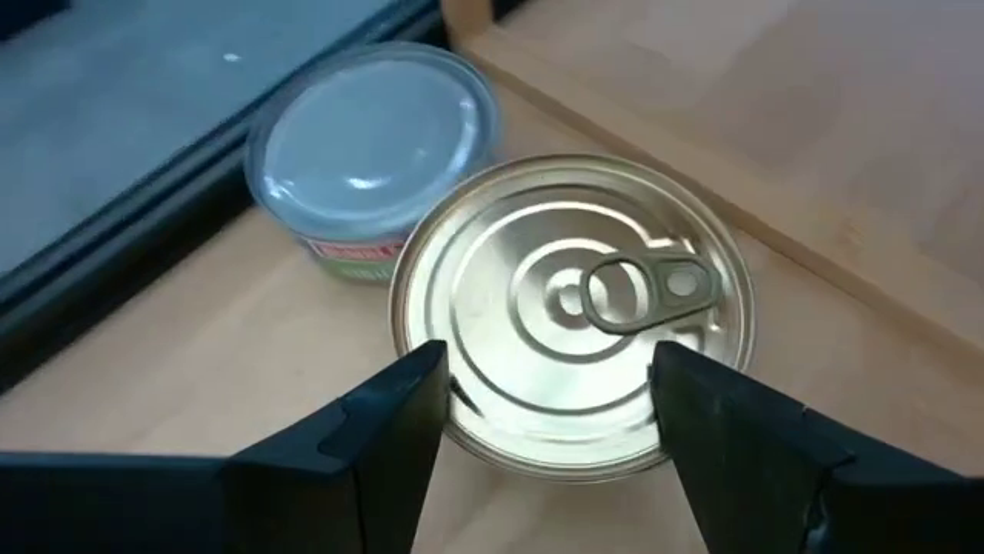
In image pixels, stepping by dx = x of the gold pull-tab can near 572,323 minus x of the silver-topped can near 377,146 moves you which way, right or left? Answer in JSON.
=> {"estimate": "right"}
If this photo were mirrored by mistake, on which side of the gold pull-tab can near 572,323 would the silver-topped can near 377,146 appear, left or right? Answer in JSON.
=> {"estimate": "right"}
